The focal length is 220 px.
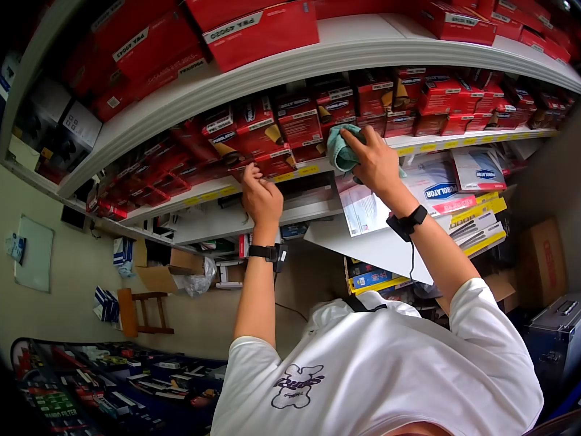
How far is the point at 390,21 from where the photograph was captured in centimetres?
23.1

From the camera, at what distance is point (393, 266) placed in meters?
0.801

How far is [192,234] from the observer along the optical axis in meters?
0.961

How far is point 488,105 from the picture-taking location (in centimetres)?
32.7

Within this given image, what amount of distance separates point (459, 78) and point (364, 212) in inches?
20.45

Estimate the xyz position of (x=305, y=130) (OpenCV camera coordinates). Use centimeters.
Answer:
(2.7, -17.2, 41.5)

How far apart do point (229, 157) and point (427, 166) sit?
73.9cm

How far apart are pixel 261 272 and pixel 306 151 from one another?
284mm

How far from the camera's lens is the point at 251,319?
0.404 meters

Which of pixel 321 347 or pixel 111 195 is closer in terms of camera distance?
pixel 321 347

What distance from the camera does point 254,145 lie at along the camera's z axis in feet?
1.384

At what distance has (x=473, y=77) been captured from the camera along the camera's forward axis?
29.1cm

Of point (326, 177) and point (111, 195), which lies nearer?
point (111, 195)

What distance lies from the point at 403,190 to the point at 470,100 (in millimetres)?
281

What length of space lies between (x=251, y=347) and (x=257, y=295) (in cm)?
11.4

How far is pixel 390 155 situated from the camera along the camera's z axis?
0.385m

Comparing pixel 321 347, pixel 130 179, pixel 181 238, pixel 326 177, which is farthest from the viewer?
pixel 181 238

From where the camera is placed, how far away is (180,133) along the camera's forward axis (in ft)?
1.254

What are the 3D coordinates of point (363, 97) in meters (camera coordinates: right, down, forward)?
(0.138, -0.232, 0.370)

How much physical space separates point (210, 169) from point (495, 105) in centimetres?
74.8

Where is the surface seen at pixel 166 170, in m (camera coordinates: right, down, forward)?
(-0.307, -0.114, 0.480)

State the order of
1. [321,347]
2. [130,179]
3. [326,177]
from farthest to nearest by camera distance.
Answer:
1. [326,177]
2. [130,179]
3. [321,347]

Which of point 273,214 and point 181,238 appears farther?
point 181,238
